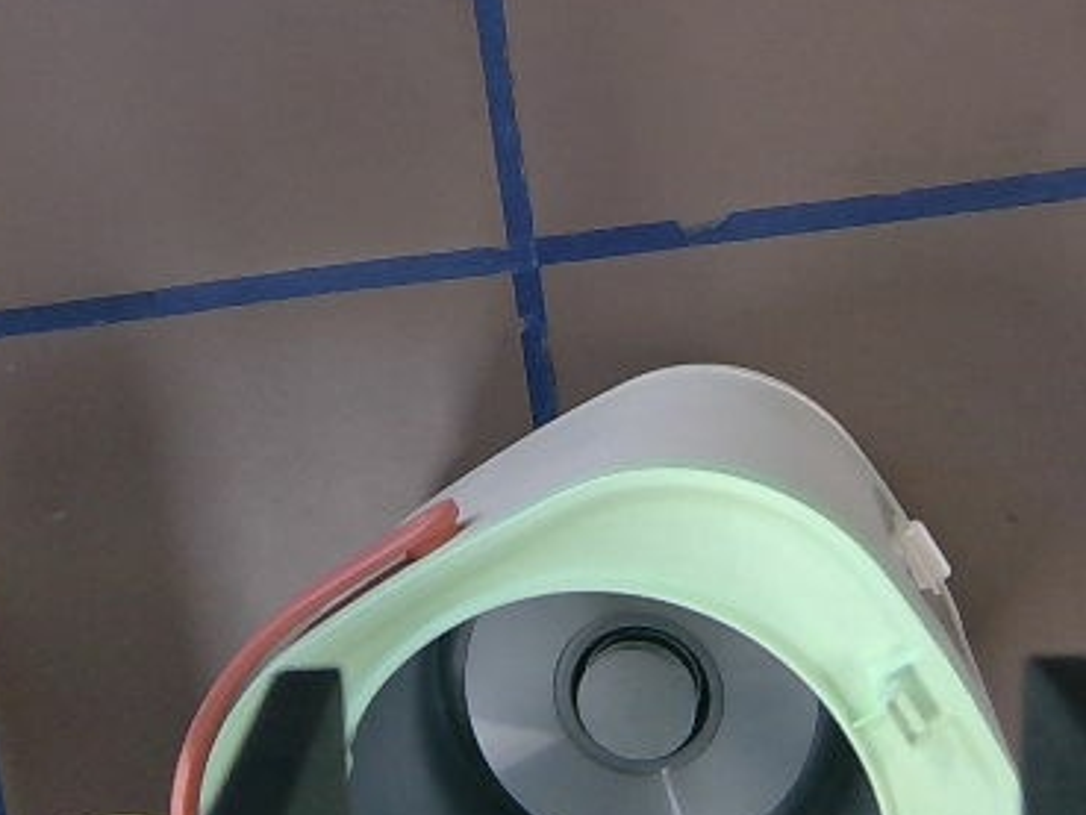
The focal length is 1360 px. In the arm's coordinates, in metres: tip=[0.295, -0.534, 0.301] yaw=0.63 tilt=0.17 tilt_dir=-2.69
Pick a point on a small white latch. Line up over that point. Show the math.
Small white latch: at (934, 560)
Spot straight below the gripper: (764, 335)
Error right in the picture ≈ 0.048 m
Error up in the picture ≈ -0.050 m
Picture right, in the arm's axes = (cos(yaw), sin(yaw)) = (cos(0.63), sin(0.63)) = (0.808, 0.589)
Picture up, in the arm's axes = (-sin(yaw), cos(yaw)) = (-0.589, 0.808)
Move = error right * picture right + error up * picture up = 0.048 * (0.808, 0.589) + (-0.050) * (-0.589, 0.808) = (0.068, -0.012) m
Goal = tip + move = (0.295, -0.534) + (0.068, -0.012) = (0.363, -0.546) m
Distance to move = sqrt(0.068^2 + (-0.012)^2) = 0.069 m
Lined up before moving (within 0.02 m)? 0.069 >= 0.02, so no
